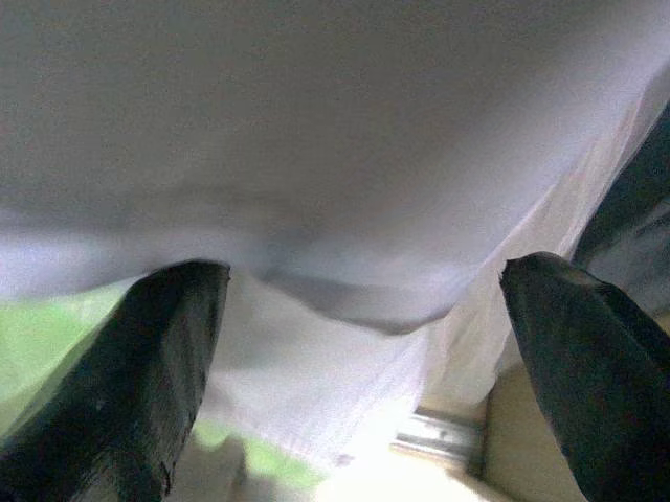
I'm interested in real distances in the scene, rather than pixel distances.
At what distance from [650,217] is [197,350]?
259 mm

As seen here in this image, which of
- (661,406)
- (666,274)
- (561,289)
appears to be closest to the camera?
(661,406)

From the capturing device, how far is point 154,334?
65 millimetres

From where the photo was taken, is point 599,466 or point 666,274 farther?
point 666,274

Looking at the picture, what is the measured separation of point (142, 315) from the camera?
0.067m

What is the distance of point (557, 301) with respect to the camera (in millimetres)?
80

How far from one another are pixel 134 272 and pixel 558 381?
0.081 m

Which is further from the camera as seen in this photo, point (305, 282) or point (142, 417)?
point (305, 282)

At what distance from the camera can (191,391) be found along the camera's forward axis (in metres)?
0.081

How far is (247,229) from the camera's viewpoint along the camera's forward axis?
3.13 inches

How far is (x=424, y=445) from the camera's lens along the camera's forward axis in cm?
62.6

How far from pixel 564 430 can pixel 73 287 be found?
9.3cm

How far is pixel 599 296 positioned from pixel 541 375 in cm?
2.2

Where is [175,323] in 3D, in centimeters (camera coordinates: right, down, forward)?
(-2.6, 1.3, 6.9)

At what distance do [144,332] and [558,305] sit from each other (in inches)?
2.87

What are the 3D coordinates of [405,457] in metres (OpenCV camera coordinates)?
(0.106, 0.316, 0.628)

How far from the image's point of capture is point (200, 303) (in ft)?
0.261

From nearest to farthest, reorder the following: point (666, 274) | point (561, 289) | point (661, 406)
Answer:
point (661, 406)
point (561, 289)
point (666, 274)

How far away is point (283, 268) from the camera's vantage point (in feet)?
0.297

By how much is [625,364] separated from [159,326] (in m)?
0.071

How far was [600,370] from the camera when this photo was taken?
0.222 ft

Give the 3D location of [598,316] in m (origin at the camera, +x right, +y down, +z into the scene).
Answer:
(0.044, 0.012, 0.070)

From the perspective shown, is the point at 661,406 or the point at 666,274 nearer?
the point at 661,406
